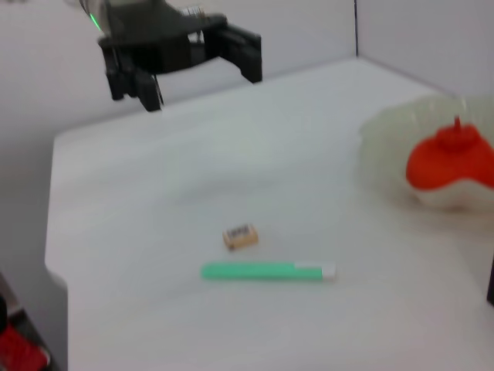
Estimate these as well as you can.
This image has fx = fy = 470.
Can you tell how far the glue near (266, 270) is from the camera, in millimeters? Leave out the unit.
427

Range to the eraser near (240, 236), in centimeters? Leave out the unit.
46.9

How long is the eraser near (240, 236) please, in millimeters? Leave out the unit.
36

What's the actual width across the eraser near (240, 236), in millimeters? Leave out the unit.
21

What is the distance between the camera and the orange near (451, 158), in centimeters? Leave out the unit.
45.9

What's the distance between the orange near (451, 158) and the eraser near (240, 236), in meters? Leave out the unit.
0.220

